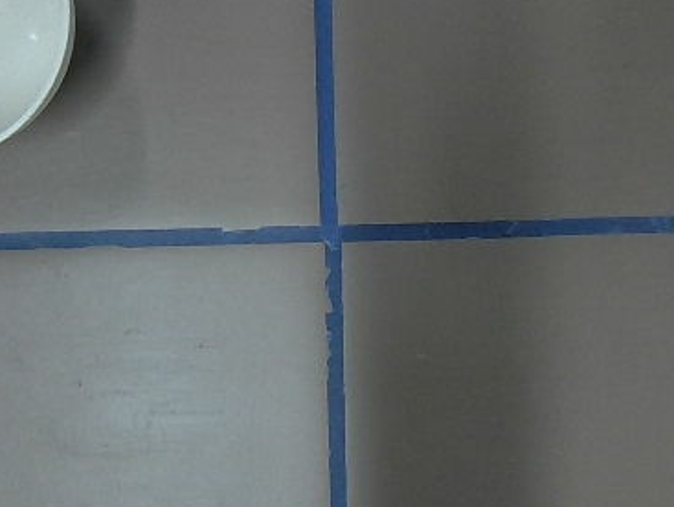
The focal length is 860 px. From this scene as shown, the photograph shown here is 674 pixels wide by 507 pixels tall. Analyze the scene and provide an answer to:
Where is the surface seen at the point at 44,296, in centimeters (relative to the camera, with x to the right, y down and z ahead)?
(-17.0, 2.5, 49.9)

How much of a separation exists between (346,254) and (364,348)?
56mm

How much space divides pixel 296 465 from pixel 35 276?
18.9 cm

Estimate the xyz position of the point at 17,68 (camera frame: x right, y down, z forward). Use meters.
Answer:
(-0.180, -0.104, 0.482)

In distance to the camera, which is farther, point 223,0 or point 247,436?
point 247,436

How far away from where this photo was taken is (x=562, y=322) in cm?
50.0

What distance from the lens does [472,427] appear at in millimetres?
509

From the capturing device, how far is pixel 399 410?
19.98 inches

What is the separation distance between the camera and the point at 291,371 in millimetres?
504

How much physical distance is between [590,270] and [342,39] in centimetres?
19.3

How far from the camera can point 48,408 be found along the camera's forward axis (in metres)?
0.508

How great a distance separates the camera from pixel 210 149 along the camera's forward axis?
19.18 inches

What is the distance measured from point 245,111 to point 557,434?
26.3cm

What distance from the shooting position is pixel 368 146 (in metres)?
0.486

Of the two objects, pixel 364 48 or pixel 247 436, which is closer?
pixel 364 48

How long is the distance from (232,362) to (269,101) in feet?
0.500

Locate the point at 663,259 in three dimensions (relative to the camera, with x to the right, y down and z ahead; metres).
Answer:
(0.187, 0.004, 0.494)

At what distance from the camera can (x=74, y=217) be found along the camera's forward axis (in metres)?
0.494

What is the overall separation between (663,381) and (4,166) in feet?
1.319

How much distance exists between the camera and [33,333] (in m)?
0.502
